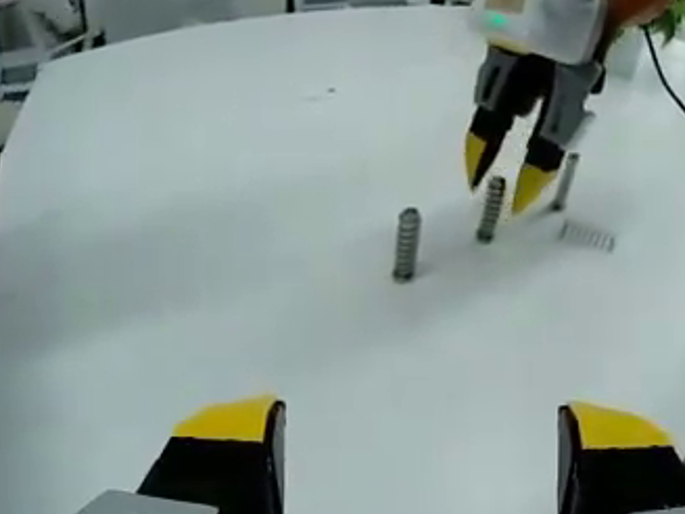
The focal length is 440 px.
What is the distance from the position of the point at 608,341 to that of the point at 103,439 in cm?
33.6

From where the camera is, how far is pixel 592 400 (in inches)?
9.21

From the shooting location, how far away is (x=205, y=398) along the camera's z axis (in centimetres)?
24.9

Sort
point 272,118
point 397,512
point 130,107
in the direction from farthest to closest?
point 130,107 → point 272,118 → point 397,512

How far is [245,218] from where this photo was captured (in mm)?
378

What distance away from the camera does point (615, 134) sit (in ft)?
1.714

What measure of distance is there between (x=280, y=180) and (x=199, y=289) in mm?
153

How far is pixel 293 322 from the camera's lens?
29.3 centimetres

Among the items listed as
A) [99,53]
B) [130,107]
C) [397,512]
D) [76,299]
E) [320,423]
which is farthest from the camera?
[99,53]

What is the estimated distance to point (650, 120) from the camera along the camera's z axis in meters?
0.584

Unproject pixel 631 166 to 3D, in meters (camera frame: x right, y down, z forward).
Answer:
(0.358, -0.108, 0.457)

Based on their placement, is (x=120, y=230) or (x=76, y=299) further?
(x=120, y=230)

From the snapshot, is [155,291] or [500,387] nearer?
[500,387]

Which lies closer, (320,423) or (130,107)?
(320,423)

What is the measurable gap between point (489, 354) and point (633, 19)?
249 mm

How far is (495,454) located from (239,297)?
0.646 ft

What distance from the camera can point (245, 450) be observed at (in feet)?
0.292

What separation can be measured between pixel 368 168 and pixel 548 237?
7.47 inches

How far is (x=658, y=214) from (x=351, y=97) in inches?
16.69

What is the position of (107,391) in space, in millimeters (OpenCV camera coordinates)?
(-153, 88, 246)

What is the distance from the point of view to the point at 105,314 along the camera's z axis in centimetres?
29.3

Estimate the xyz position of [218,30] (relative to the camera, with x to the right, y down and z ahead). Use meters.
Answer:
(-0.319, -0.520, 0.928)

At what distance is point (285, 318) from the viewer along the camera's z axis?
0.969 feet
